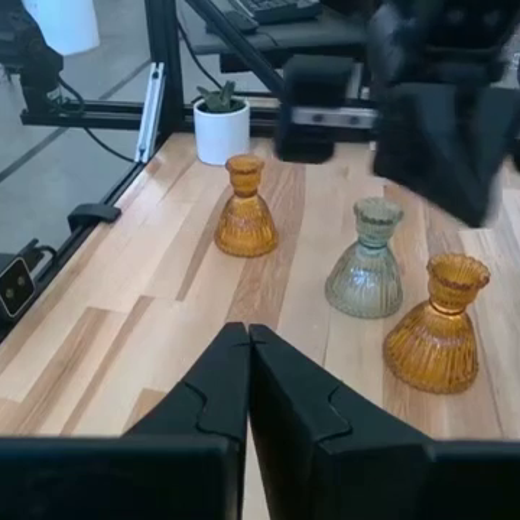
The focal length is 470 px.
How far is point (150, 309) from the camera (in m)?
0.426
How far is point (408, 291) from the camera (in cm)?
42.5
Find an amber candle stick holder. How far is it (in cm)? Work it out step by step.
Pixel: (431, 348)
Opposite edges: (426, 390), (443, 255)
Apparent size = √((443 - 426)² + (390 - 255)²) = 136 px
Real size ≈ 9.8 cm
Distance = focal length × real size / apparent size = 470 × 9.8 / 136 = 33.9 cm
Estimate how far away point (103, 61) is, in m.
3.539
